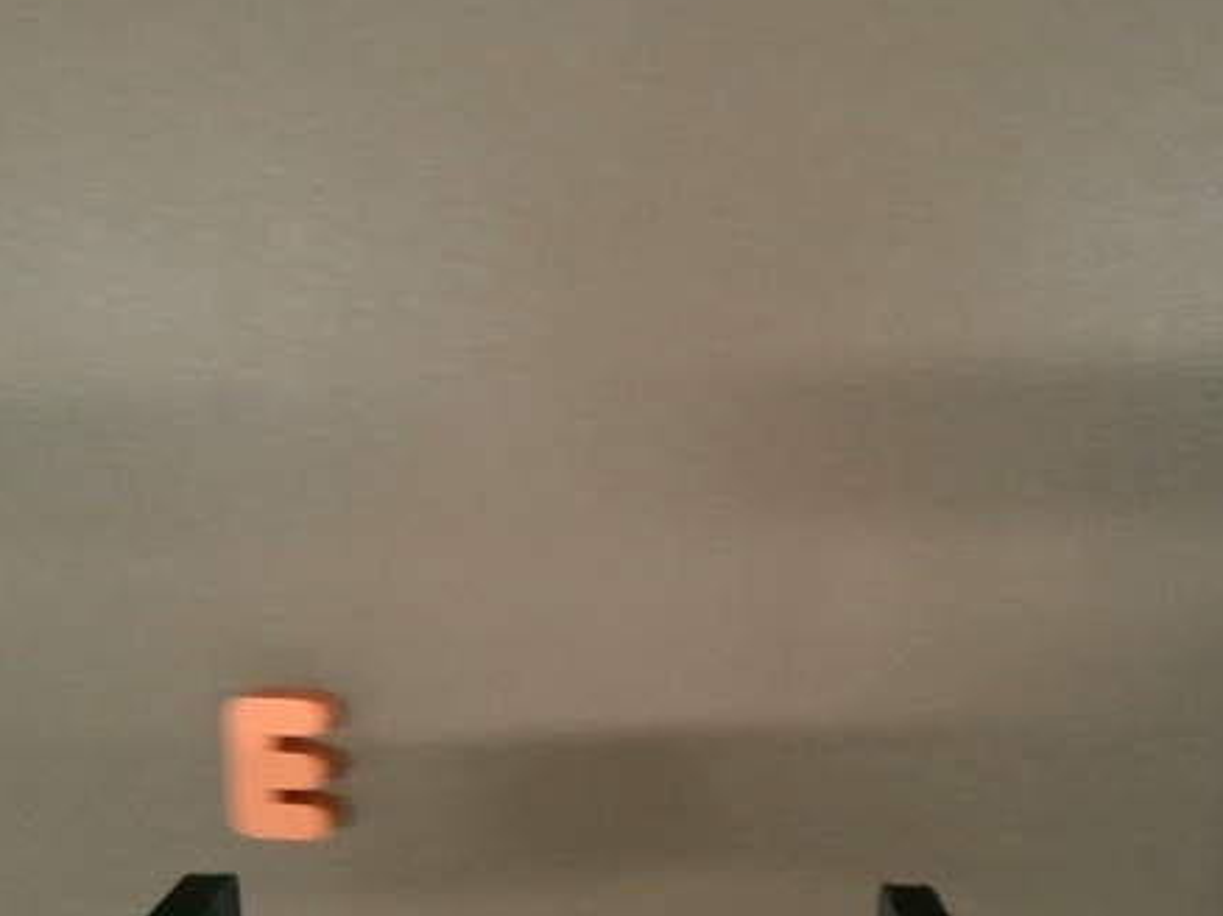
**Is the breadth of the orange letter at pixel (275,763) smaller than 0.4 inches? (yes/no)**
No.

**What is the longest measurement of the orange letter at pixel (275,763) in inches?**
Looks like 1.3 inches.

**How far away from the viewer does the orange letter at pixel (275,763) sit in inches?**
Roughly 9.0 inches.

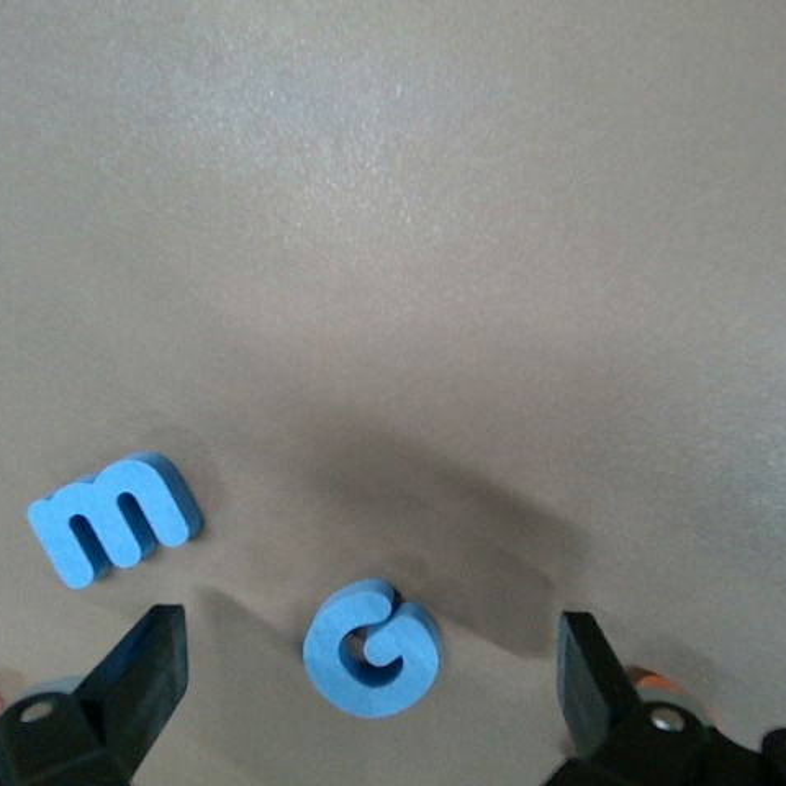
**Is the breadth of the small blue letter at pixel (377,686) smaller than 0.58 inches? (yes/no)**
No.

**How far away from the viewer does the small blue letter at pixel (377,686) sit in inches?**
Roughly 6.0 inches.

